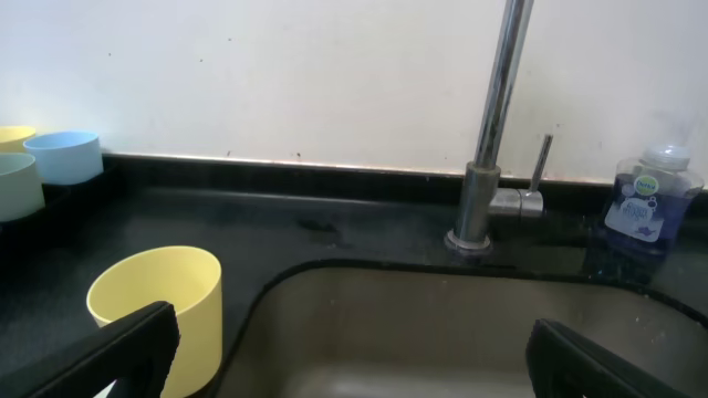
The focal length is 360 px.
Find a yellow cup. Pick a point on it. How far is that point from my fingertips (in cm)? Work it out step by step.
Where the fingertips would meet: pixel (353, 331), depth ≈ 9.7 cm
Yellow cup: pixel (170, 274), depth ≈ 26.8 cm
Ahead = object depth - fingertip depth = 26.8 - 9.7 = 17.1 cm
Right of the fingertips ≈ -13.5 cm
Down from the fingertips ≈ 1.9 cm
Straight-line distance = √(ahead² + right² + down²) = √(17.1² + (-13.5)² + 1.9²) = 21.9 cm
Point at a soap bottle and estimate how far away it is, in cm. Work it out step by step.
Pixel: (657, 187)
Edge pixels: (638, 253), (668, 145)
Size in the image = √((668 - 638)² + (253 - 145)²) = 112 px
Real size ≈ 13.1 cm
Depth = focal length · real size / size in the image = 360 · 13.1 / 112 = 42.1 cm
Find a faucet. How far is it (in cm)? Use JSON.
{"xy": [485, 199], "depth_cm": 39.6}
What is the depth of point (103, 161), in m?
0.500
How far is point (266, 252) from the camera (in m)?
0.400
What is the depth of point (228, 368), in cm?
27.4
